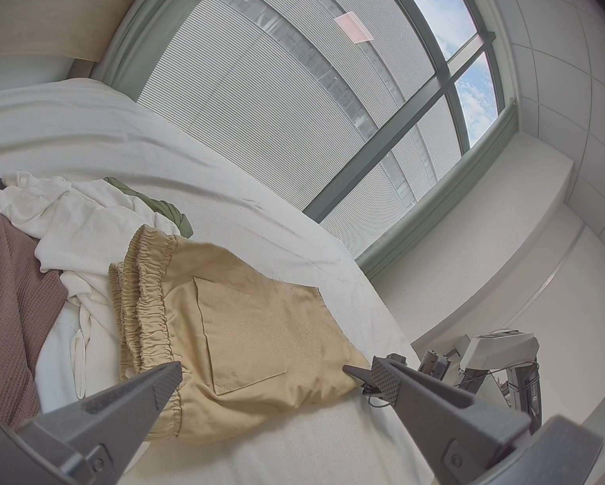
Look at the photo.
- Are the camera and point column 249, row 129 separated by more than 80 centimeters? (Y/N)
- Y
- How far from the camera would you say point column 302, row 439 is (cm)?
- 19.6 centimeters
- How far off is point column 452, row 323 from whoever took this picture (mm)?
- 1903 millimeters
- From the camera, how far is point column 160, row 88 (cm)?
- 72.6 centimeters
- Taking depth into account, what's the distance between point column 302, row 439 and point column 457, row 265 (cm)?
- 215.1 centimeters
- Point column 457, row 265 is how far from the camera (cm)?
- 173.5 centimeters
